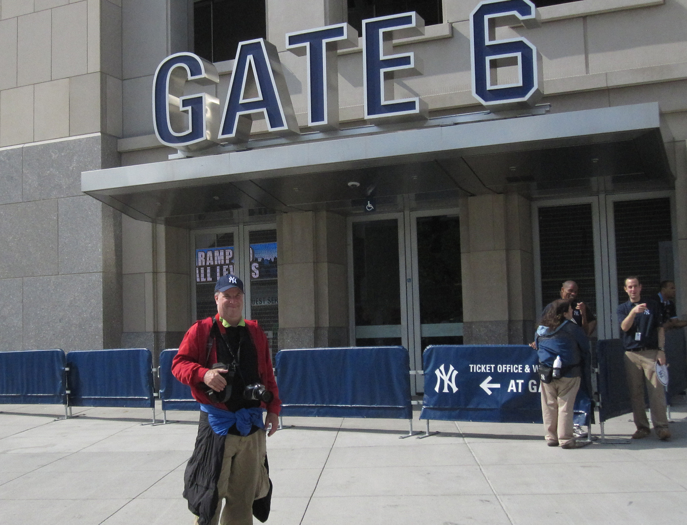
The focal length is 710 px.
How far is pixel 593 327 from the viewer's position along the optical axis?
32.6 feet

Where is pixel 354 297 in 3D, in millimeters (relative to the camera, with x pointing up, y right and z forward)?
(-689, 217, 13992)

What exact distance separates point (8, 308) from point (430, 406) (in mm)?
9962

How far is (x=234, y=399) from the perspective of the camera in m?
4.61

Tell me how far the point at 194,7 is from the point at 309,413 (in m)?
10.9

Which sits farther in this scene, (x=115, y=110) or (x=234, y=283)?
(x=115, y=110)

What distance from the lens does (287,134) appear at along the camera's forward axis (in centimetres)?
1163

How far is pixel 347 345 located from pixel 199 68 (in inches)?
227

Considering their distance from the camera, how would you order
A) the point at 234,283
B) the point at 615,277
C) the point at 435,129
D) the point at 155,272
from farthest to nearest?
1. the point at 155,272
2. the point at 615,277
3. the point at 435,129
4. the point at 234,283

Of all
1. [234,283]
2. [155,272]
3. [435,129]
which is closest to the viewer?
[234,283]

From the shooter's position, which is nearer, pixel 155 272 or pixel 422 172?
pixel 422 172

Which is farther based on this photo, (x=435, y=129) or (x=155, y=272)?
(x=155, y=272)

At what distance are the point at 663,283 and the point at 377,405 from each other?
15.1 feet

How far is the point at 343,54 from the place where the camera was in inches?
507

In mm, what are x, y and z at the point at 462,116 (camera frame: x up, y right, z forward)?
(2214, 1804, 10805)

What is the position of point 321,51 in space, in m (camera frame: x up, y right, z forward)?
(3.35, -0.35, 11.29)

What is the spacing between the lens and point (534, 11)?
412 inches

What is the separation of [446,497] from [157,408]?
24.0 feet

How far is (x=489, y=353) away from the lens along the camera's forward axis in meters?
8.77

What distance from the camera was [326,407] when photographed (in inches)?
380

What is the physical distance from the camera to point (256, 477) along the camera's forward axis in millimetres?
4715

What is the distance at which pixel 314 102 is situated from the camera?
1135 cm

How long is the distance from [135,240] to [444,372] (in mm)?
7922
